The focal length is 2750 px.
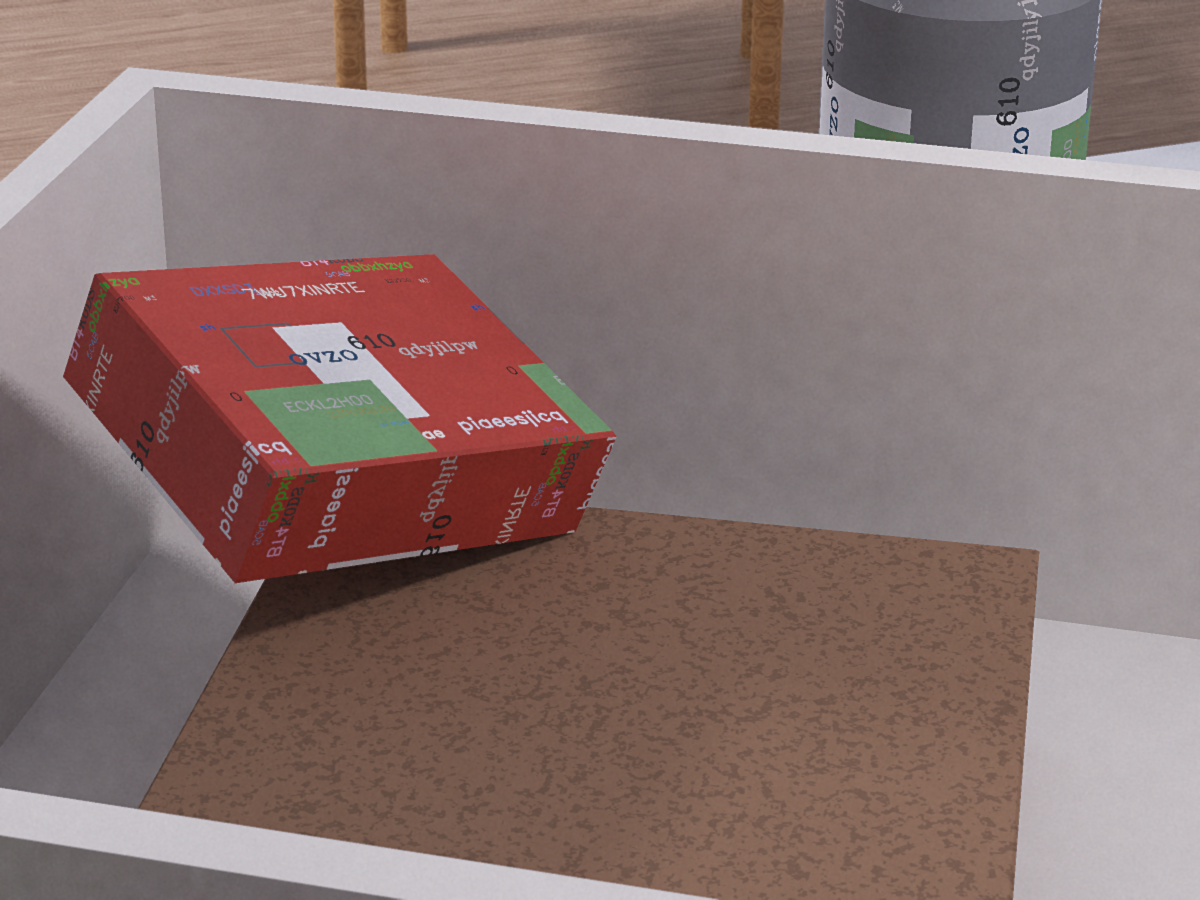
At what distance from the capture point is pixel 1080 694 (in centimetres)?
64.8

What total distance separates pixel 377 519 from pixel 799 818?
0.110 metres

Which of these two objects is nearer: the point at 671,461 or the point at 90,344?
the point at 90,344

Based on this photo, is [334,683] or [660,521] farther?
[660,521]

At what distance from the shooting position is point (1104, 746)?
24.78 inches

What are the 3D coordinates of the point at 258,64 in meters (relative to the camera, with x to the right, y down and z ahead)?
(-0.356, -0.402, 2.873)

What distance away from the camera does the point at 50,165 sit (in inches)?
24.55

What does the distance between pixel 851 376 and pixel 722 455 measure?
4.0 centimetres

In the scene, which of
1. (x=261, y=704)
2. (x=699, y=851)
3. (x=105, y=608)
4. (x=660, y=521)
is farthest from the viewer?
(x=105, y=608)

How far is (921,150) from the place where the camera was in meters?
0.636

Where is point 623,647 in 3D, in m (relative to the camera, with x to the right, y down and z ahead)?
(0.005, 0.041, 0.570)

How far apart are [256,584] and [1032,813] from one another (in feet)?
0.671

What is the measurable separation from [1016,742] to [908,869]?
0.048 meters

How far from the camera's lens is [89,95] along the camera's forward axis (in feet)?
9.157

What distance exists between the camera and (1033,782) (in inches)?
24.28

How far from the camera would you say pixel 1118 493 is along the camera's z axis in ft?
2.154

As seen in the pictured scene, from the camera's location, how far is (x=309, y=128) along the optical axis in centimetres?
66.3

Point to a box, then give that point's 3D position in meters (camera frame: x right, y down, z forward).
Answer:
(333, 411), at (-0.055, -0.008, 0.564)
